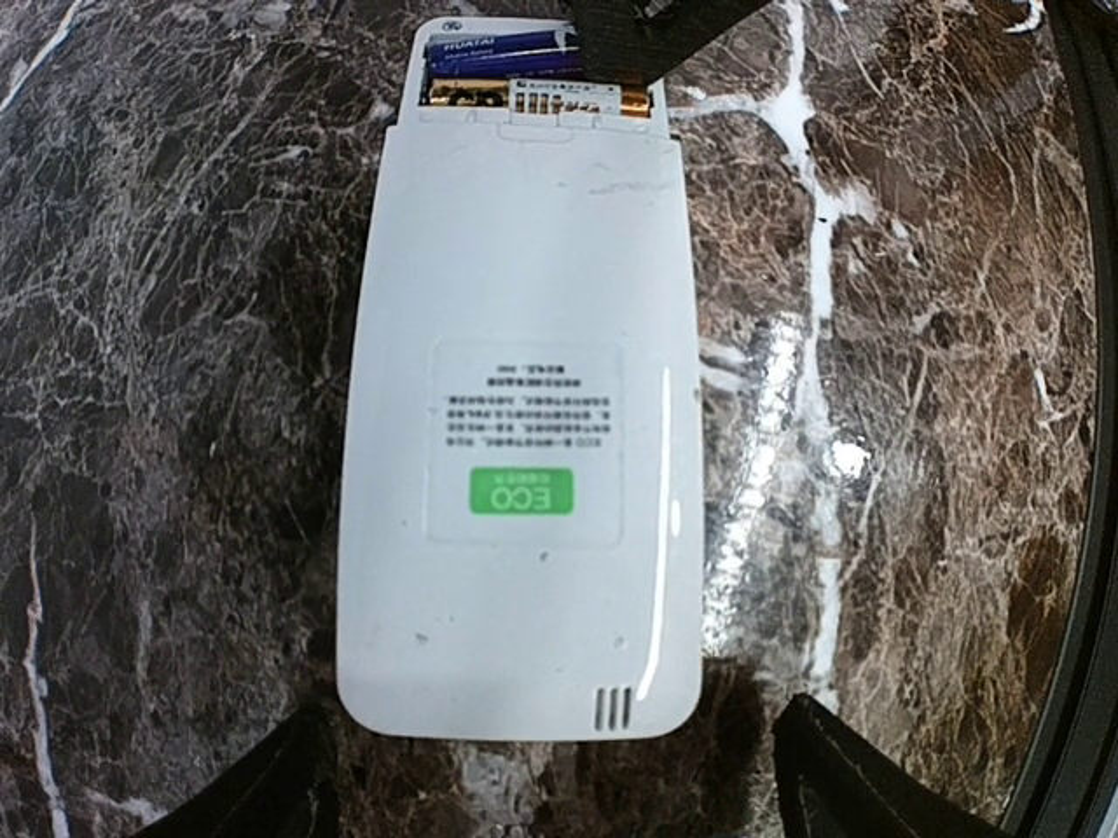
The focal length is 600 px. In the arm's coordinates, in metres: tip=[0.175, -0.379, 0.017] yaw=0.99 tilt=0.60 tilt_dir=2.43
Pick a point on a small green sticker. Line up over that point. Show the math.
Small green sticker: at (498, 489)
Where the gripper would land: (558, 738)
Error right in the image: about -0.009 m
Error up in the image: about 0.043 m
Image right, in the arm's axes = (cos(yaw), sin(yaw)) = (cos(0.99), sin(0.99)) = (0.549, 0.836)
Image up, in the arm's axes = (-sin(yaw), cos(yaw)) = (-0.836, 0.549)
Move = error right * image right + error up * image up = -0.009 * (0.549, 0.836) + 0.043 * (-0.836, 0.549) = (-0.041, 0.016) m
Goal = tip + move = (0.175, -0.379) + (-0.041, 0.016) = (0.134, -0.363) m
Distance to move = sqrt((-0.041)^2 + 0.016^2) = 0.044 m
Lined up to begin with (within 0.02 m)? 0.044 >= 0.02, so no
